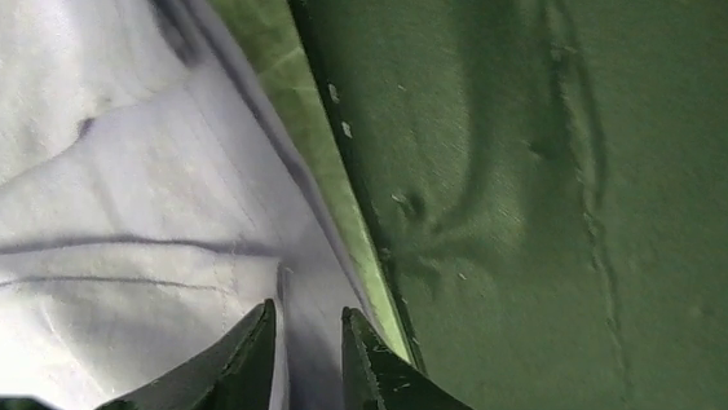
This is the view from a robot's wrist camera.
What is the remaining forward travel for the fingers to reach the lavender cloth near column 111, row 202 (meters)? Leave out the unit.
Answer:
0.036
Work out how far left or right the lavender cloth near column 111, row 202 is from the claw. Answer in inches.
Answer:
left 2.6
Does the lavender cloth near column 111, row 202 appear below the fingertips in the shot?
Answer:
no
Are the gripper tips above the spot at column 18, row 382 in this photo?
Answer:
yes
